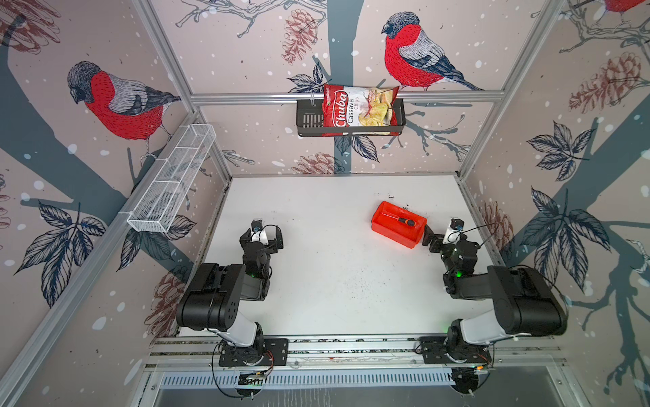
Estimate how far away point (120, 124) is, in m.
0.669
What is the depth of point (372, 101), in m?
0.868
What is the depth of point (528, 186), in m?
0.828
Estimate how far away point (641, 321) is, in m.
0.544
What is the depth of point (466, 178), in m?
1.252
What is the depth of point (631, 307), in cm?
56.3
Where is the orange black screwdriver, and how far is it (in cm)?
(410, 223), 102.4 cm
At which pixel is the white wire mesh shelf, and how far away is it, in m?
(156, 210), 0.709 m
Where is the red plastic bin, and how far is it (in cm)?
(399, 225), 104.6 cm
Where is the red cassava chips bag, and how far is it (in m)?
(344, 105), 0.892 m
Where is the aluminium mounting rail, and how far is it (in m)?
(546, 350), 0.761 m
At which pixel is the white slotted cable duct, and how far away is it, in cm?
(362, 379), 70.7 cm
